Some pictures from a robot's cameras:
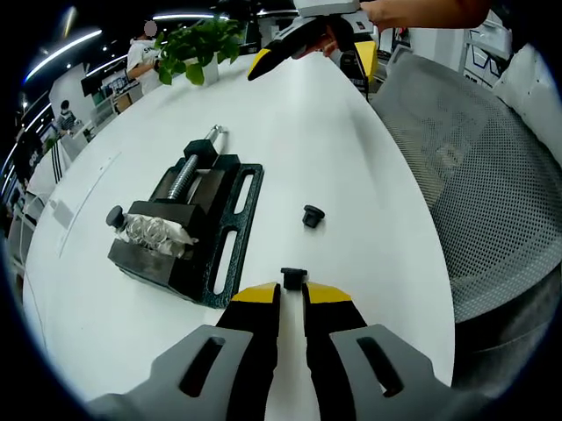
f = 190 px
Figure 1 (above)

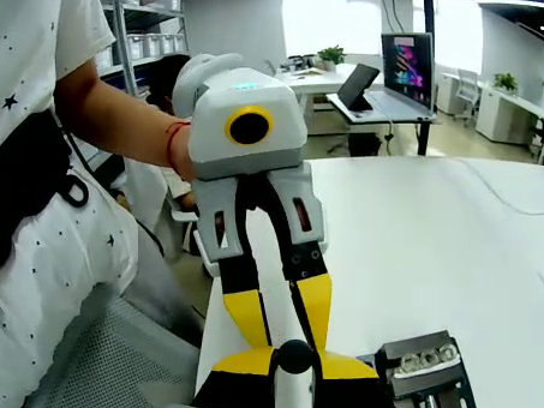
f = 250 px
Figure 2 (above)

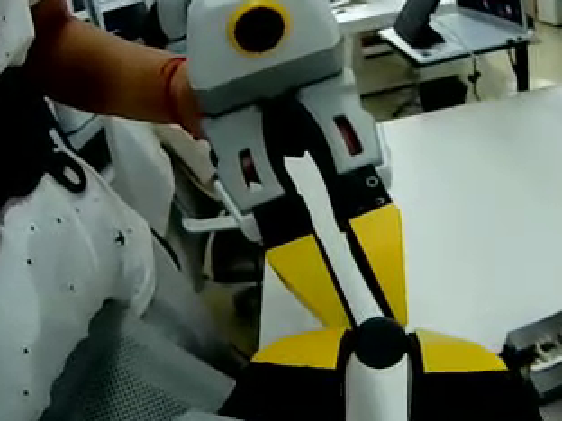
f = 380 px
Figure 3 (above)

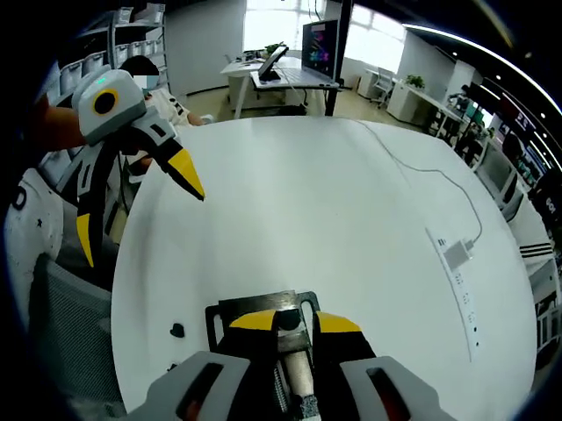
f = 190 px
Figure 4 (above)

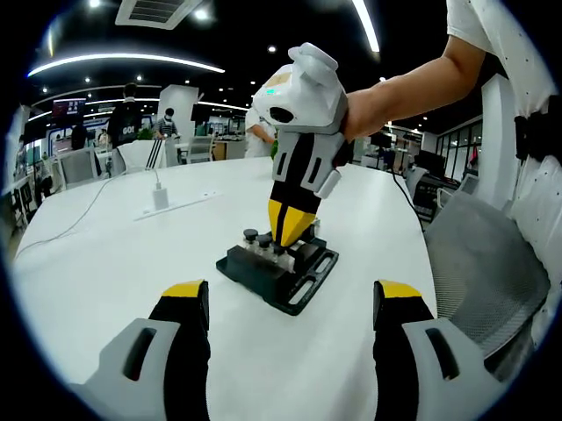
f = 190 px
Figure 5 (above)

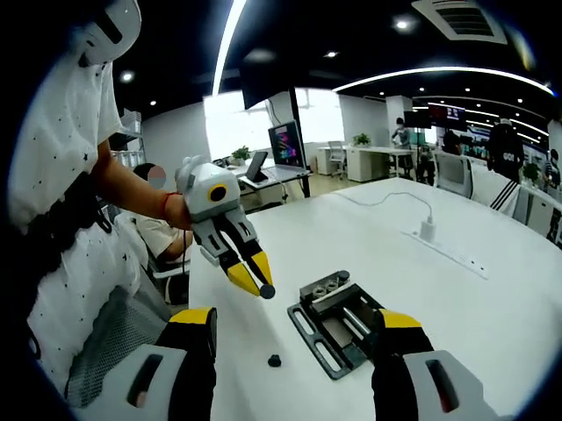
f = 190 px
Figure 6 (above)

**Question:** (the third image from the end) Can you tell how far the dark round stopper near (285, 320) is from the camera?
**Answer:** Estimated at 14.1 centimetres.

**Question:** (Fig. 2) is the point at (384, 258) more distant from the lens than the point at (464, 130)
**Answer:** no

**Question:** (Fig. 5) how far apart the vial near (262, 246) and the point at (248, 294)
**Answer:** Around 6.6 centimetres.

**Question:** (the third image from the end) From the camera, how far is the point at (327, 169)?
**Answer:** Depth: 36.0 centimetres.

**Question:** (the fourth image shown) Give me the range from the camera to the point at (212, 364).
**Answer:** 5.1 centimetres.

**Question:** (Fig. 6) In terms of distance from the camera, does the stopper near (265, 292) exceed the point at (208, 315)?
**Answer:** yes

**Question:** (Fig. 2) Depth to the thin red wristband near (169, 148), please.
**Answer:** Maybe 24.3 centimetres.

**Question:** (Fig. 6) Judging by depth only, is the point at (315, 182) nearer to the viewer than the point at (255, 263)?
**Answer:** no

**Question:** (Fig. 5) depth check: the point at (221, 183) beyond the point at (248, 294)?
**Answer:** yes

